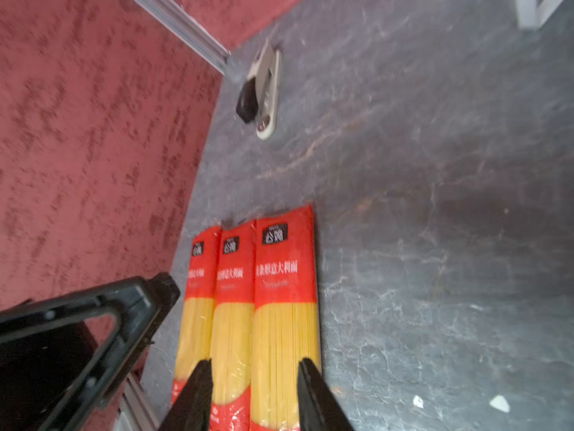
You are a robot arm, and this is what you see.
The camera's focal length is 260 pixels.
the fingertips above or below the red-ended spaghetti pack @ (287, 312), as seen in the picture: below
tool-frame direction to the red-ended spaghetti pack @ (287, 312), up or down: down
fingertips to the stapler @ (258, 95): right by 1.8 cm, then up by 7.4 cm, then forward by 38.2 cm
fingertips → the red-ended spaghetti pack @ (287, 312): 19.1 cm
